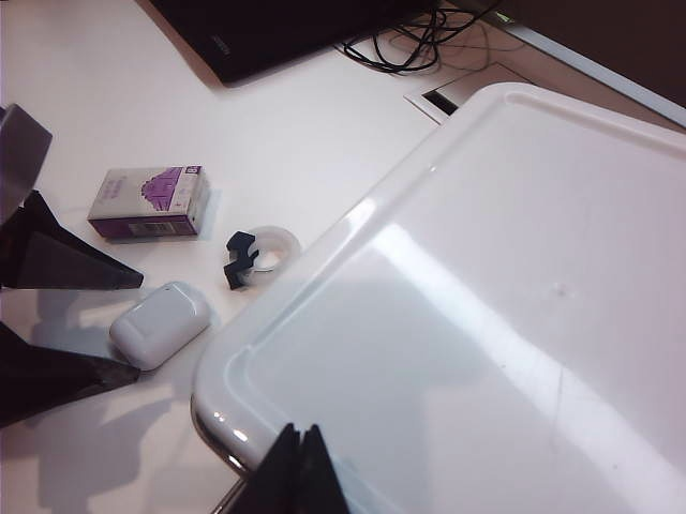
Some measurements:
Looking at point x=44, y=393 and the purple-and-white box seen at x=149, y=202, the camera sits closer to point x=44, y=393.
Point x=196, y=199 sits 37.1 centimetres from the camera.
The depth of point x=100, y=159 is 44.3 centimetres.
The 3D distance between point x=101, y=42 and the purple-and-white box seen at x=149, y=202 comes to 35.3 centimetres.
The camera's distance to point x=308, y=166 comes out to 41.3 centimetres.
Looking through the camera, point x=28, y=91 is about 52.9 centimetres away.
The camera sees point x=101, y=42 at a depth of 58.9 centimetres.
The camera is separated from point x=163, y=280 by 34.8 centimetres.
